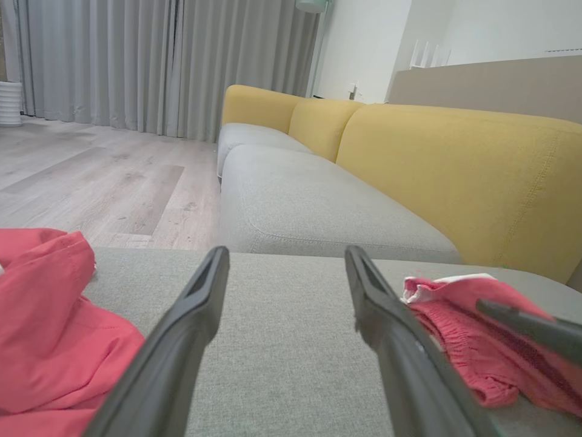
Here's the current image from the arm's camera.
* **the yellow backrest near column 472, row 175 to the shorts near column 461, row 340 dist (mm):** 680
* **the yellow backrest near column 472, row 175 camera depth (mm):** 798
* **point column 28, row 417 depth value (mm):** 142
* **point column 209, row 116 distance from viewpoint (mm):** 3360
* **deeper of the shorts near column 461, row 340 and point column 59, row 55:** point column 59, row 55
* **camera range to point column 84, row 33 (mm):** 2828
* **point column 139, row 257 camera distance (mm):** 354
